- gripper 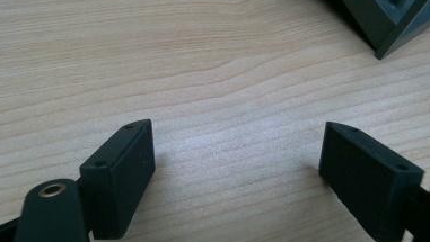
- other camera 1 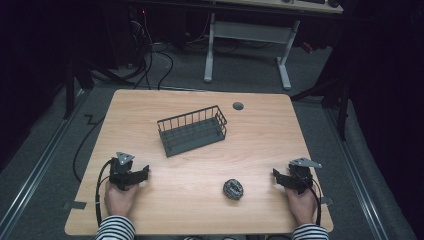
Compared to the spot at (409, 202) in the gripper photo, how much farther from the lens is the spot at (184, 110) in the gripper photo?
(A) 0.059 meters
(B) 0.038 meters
(A)

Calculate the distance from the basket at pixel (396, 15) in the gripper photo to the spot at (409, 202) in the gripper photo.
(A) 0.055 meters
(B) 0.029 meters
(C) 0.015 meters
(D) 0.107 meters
(D)

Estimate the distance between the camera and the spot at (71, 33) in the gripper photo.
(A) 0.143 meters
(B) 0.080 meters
(A)

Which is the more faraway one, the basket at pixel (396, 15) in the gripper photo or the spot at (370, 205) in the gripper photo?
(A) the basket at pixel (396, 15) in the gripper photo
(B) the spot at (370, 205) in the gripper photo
(A)

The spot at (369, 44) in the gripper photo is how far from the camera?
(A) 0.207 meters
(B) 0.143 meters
(B)

